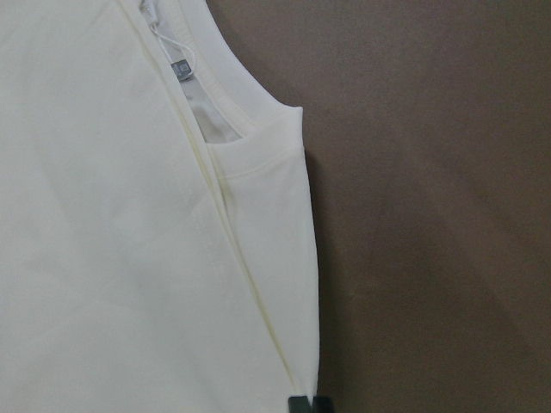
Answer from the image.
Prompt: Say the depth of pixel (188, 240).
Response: Around 23.9 centimeters.

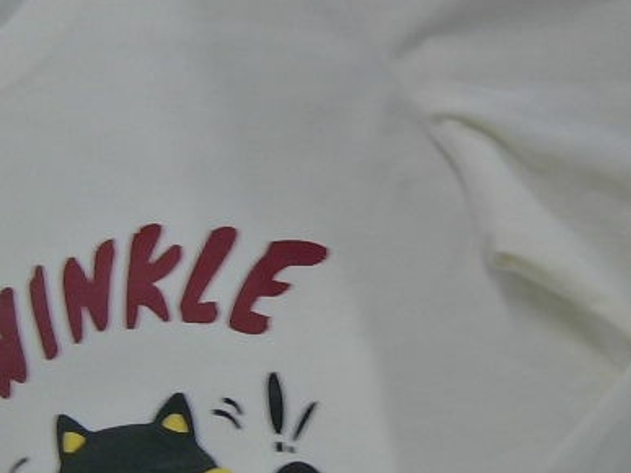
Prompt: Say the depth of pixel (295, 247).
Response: Around 33.6 centimeters.

